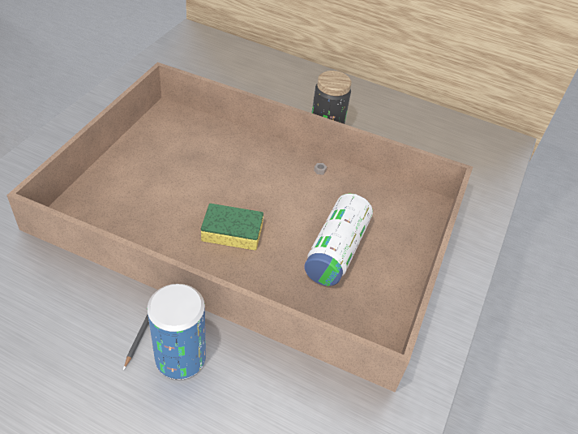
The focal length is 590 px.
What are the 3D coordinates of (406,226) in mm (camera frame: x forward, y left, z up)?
(967, -192, -16)

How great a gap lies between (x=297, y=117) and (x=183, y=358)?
50.0cm

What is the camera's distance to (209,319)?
817 millimetres

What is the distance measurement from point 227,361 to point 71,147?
428mm

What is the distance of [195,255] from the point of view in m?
0.887

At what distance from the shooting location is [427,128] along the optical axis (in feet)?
3.797

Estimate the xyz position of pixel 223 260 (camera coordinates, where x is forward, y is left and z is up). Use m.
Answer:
(0.885, 0.099, -0.066)

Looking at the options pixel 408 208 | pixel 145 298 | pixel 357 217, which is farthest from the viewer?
pixel 408 208

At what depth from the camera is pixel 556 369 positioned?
64.22 inches

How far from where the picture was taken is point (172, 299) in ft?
2.258

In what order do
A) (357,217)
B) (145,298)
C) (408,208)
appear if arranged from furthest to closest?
1. (408,208)
2. (357,217)
3. (145,298)

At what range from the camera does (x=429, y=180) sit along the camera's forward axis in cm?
101.7

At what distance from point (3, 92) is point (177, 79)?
146.9 cm

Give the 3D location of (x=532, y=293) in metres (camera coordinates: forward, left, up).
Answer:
(1.806, -0.740, -0.232)

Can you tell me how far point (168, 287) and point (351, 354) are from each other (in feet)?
0.805

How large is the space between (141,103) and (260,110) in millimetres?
221

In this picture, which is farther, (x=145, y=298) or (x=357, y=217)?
(x=357, y=217)

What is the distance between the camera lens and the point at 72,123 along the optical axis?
1.074m

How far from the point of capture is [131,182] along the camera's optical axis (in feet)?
3.215

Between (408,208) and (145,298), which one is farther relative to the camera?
(408,208)

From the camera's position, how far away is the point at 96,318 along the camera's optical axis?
0.802 m

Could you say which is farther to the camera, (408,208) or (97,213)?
(408,208)

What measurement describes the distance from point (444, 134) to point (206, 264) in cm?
55.5
